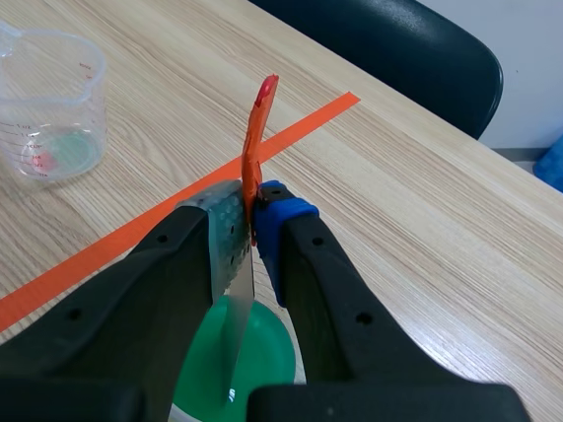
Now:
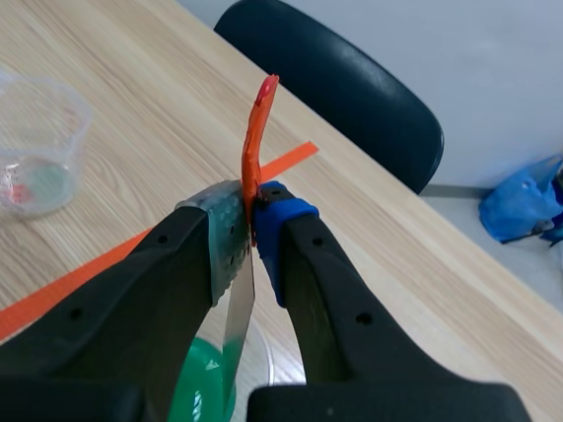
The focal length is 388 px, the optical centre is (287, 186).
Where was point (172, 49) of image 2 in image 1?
[192, 13]
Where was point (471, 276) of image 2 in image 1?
[552, 222]
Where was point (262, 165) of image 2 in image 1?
[300, 118]
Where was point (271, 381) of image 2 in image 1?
hidden
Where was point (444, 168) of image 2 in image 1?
[492, 129]
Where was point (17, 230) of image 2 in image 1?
[43, 198]
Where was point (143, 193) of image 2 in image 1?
[173, 154]
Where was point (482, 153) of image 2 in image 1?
[534, 109]
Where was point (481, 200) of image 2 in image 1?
[536, 162]
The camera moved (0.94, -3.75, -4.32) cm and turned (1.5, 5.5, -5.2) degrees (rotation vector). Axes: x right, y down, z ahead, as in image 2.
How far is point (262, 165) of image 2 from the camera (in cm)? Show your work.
Same point in image 1: (300, 118)
Lens distortion: small
With the camera's turn undone = (300, 118) rotated by (-1.5, -5.5, 5.2) degrees = (268, 128)
Parallax in y = 128 − 165 = -37 px
Pixels from centre = 128 − 186 = -58 px
Depth = (focal length × move down − pixels from centre × move ahead) ÷ parallax = (388 × (-3.75) − (-58) × (-4.32)) ÷ (-37) = (-1455 − 250.56) ÷ (-37) = -1705.56 ÷ (-37) = 46.1 cm
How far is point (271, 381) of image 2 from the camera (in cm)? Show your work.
Same point in image 1: hidden, so can't triangulate
Depth by eye ≈ 31.0 cm
